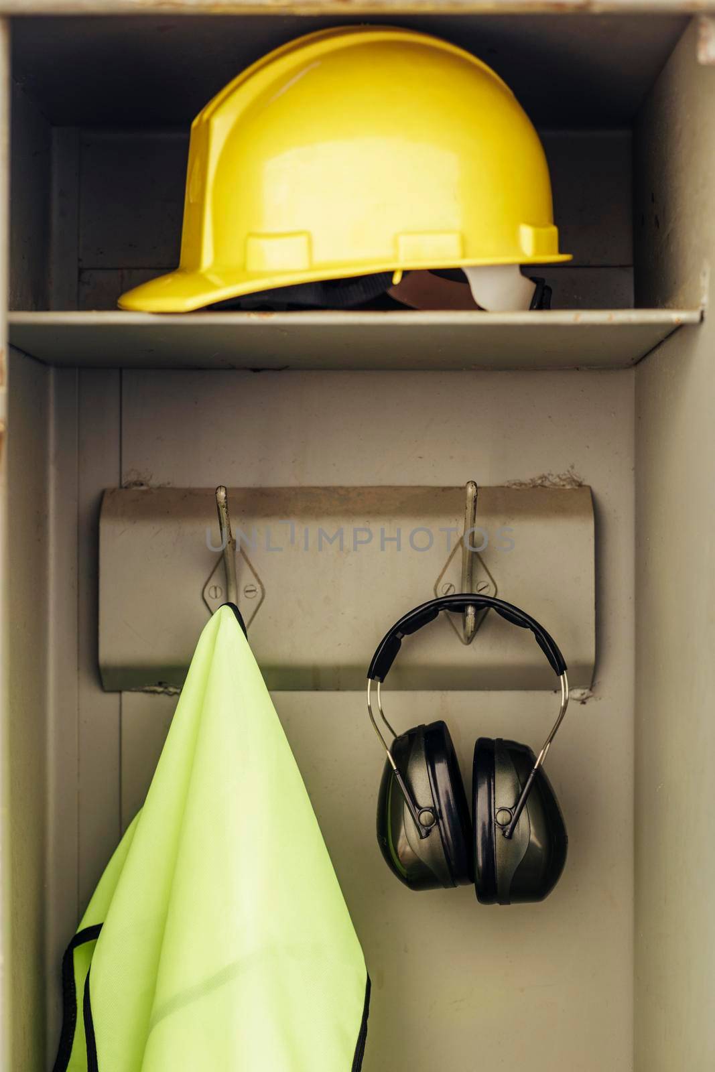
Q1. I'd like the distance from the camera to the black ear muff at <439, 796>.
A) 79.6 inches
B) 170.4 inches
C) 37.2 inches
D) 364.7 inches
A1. C)

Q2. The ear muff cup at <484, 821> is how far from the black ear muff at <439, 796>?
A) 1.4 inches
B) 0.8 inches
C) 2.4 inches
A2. A)

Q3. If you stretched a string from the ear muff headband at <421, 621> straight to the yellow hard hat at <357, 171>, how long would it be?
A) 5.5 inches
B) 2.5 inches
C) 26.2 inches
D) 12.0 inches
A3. D)

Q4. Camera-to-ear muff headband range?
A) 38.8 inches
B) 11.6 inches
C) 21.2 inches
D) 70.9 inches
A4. A)

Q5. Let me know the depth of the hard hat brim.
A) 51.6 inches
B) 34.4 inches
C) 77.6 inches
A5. B)

